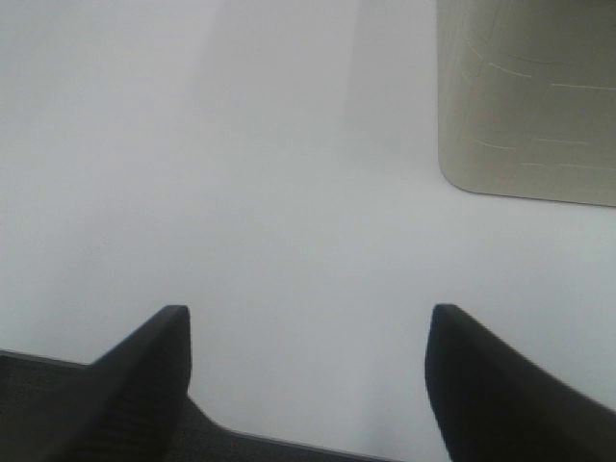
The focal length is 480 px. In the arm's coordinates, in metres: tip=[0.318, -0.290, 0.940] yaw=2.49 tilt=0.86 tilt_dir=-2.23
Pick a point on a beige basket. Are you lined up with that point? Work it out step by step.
Beige basket: at (529, 95)
Going straight down, the gripper lands at: (298, 422)
Offset right in the image: about 0.140 m
Offset up in the image: about 0.174 m
Image right, in the arm's axes = (cos(yaw), sin(yaw)) = (cos(2.49), sin(2.49)) = (-0.795, 0.606)
Image up, in the arm's axes = (-sin(yaw), cos(yaw)) = (-0.606, -0.795)
Move = offset right * image right + offset up * image up = 0.140 * (-0.795, 0.606) + 0.174 * (-0.606, -0.795) = (-0.217, -0.053) m
New position = tip + move = (0.318, -0.290) + (-0.217, -0.053) = (0.101, -0.343) m
Distance to move = sqrt((-0.217)^2 + (-0.053)^2) = 0.223 m
Lined up (within 0.02 m)? 0.223 >= 0.02, so no
